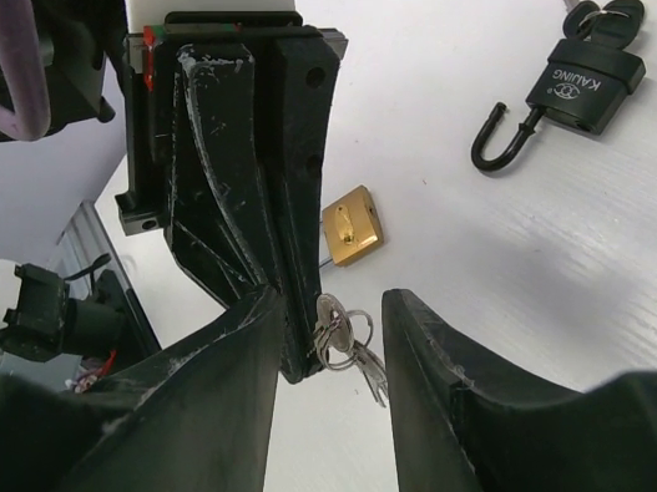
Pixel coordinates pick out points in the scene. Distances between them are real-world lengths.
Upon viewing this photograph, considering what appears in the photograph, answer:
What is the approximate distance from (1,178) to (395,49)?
607 millimetres

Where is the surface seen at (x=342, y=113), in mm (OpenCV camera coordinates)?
(13, -128, 471)

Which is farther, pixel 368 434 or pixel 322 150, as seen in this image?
pixel 368 434

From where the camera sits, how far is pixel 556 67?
0.31 m

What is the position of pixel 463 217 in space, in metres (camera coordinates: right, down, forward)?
(0.098, -0.021, 0.354)

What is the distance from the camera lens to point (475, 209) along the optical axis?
0.35 metres

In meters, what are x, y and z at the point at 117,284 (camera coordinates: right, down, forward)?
(-0.265, 0.048, 0.622)

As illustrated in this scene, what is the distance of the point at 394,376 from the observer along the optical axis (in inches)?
4.83

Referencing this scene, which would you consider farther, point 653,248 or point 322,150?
point 653,248

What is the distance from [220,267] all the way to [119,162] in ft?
2.23

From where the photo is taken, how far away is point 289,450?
0.39m

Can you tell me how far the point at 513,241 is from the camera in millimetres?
325

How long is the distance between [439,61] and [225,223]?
0.30 metres

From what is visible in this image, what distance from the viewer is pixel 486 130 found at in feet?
1.17

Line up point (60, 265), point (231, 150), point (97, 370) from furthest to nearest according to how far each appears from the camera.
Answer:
point (60, 265)
point (97, 370)
point (231, 150)

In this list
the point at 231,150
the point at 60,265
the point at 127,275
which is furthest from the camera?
the point at 60,265

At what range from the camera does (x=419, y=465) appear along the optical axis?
0.295 ft

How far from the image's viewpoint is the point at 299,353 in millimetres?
181

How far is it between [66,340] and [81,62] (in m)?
0.40

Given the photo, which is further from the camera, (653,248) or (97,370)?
(97,370)

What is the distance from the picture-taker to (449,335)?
10.0 centimetres

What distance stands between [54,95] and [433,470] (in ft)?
0.76

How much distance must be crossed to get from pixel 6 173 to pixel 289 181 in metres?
0.71
